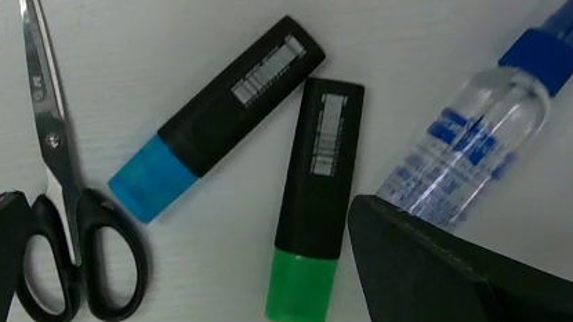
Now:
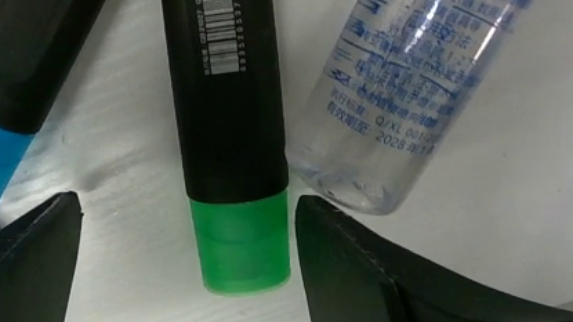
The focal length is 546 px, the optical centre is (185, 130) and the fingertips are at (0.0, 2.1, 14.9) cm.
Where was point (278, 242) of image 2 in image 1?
[322, 296]
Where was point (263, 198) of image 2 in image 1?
[322, 259]
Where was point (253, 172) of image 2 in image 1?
[322, 239]
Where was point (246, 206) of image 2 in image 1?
[311, 262]
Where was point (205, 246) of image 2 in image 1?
[274, 285]
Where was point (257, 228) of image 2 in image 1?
[312, 280]
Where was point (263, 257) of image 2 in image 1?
[309, 303]
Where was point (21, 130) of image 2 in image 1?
[194, 173]
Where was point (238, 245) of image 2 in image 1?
[296, 289]
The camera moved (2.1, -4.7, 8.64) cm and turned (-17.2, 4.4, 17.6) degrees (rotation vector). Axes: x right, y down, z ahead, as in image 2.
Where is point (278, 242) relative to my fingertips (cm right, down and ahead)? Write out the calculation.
In image 1: (322, 296)
Lens distortion: small
Corrected for the turn = (322, 296) rotated by (17.2, -4.4, -17.6) degrees = (292, 88)
Shift in y = 88 - 242 = -154 px
Pixels from centre = 88 - 130 = -42 px
Depth = (focal length · move down - pixels from centre · move ahead) / shift = (546 · (-4.7) - (-42) · 8.64) / (-154) = (-2566.2 - (-362.88)) / (-154) = -2203.32 / (-154) = 14.3 cm
Right of the camera = (x - centre x) · depth / focal length = (278 - 185) · 14.3 / 546 = 2.4 cm
Down from the camera = (y - centre y) · depth / focal length = (242 - 130) · 14.3 / 546 = 2.9 cm
From the fingertips = (right, down, depth) - fingertips = (2.4, 2.9, 14.3) - (0.0, 2.1, 14.9) = (2.4, 0.8, -0.6) cm
If I closed now, would that point be between the fingertips? maybe
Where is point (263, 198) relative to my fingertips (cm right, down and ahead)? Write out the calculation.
In image 1: (322, 259)
Lens distortion: small
Corrected for the turn = (322, 259) rotated by (17.2, -4.4, -17.6) degrees = (284, 55)
Shift in y = 55 - 198 = -143 px
Pixels from centre = 55 - 130 = -75 px
Depth = (focal length · move down - pixels from centre · move ahead) / shift = (546 · (-4.7) - (-75) · 8.64) / (-143) = (-2566.2 - (-648)) / (-143) = -1918.2 / (-143) = 13.4 cm
Right of the camera = (x - centre x) · depth / focal length = (263 - 185) · 13.4 / 546 = 1.9 cm
Down from the camera = (y - centre y) · depth / focal length = (198 - 130) · 13.4 / 546 = 1.7 cm
From the fingertips = (right, down, depth) - fingertips = (1.9, 1.7, 13.4) - (0.0, 2.1, 14.9) = (1.9, -0.4, -1.5) cm
If I closed now, would that point be between the fingertips? maybe
